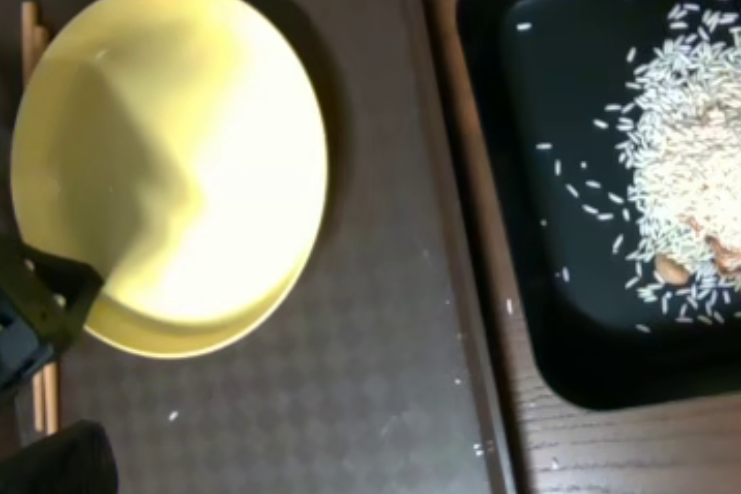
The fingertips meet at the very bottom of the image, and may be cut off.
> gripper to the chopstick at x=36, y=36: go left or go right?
left
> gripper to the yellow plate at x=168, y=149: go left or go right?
left
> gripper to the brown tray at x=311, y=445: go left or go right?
left
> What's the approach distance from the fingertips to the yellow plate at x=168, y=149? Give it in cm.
about 26.6 cm
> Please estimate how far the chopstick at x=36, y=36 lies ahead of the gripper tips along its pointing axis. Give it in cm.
about 30.7 cm
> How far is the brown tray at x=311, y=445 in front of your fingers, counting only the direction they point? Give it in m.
about 0.190 m
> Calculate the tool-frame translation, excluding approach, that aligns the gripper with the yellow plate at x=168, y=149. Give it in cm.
14.2 cm left, 3.2 cm down
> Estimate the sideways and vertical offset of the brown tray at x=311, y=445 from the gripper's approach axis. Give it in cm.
6.4 cm left, 16.2 cm down
